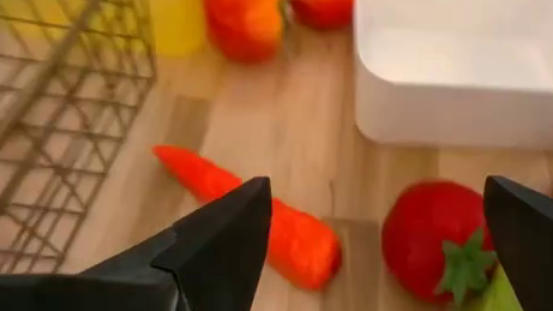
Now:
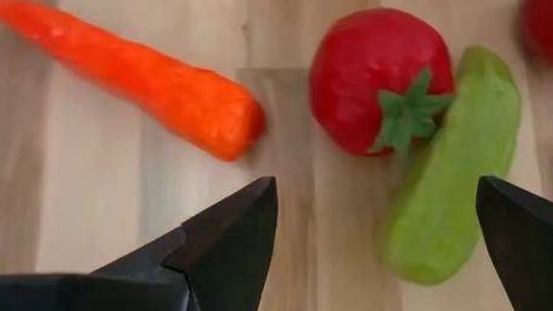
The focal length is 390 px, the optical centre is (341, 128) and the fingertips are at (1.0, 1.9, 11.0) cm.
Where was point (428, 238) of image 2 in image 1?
out of view
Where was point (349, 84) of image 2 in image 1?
[419, 235]
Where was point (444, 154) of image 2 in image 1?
[497, 305]
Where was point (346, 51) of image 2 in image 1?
[416, 208]
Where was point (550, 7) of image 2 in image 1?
out of view
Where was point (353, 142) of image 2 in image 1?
[420, 284]
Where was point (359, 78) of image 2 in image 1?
[427, 231]
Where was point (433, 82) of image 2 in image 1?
[486, 241]
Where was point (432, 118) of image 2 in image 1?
[485, 273]
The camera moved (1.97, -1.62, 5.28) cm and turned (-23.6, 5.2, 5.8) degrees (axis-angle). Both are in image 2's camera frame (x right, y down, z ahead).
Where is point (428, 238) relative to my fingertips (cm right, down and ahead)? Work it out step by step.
Match in image 1: out of view, so can't triangulate
Depth by eye ≈ 16.9 cm
Right of the camera = (x − centre x) × depth ÷ focal length = (428 − 341) × 16.9 ÷ 390 = 3.8 cm
Down from the camera = (y − centre y) × depth ÷ focal length = (238 − 128) × 16.9 ÷ 390 = 4.8 cm
From the fingertips = (right, down, depth) − fingertips = (3.8, 4.8, 16.9) − (1.0, 1.9, 11.0) = (2.8, 2.9, 5.9) cm
If I closed now, would that point be between the fingertips? no
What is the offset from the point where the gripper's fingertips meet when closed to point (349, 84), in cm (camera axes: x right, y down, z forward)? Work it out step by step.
Match in image 1: (419, 235)
Lens distortion: small
With the camera's turn undone = (419, 235) rotated by (23.6, -5.2, -5.8) degrees = (383, 65)
Disparity in x = 383 − 349 = 34 px
Pixels from centre = 383 − 341 = 42 px
Depth = (focal length × move right − pixels from centre × move ahead) ÷ disparity = (390 × 1.97 − 42 × 5.28) ÷ 34 = (768.3 − 221.76) ÷ 34 = 546.54 ÷ 34 = 16.1 cm
Right of the camera = (x − centre x) × depth ÷ focal length = (349 − 341) × 16.1 ÷ 390 = 0.3 cm
Down from the camera = (y − centre y) × depth ÷ focal length = (84 − 128) × 16.1 ÷ 390 = -1.8 cm
From the fingertips = (right, down, depth) − fingertips = (0.3, -1.8, 16.1) − (1.0, 1.9, 11.0) = (-0.7, -3.7, 5.1) cm
If I closed now, would that point be between the fingertips? no
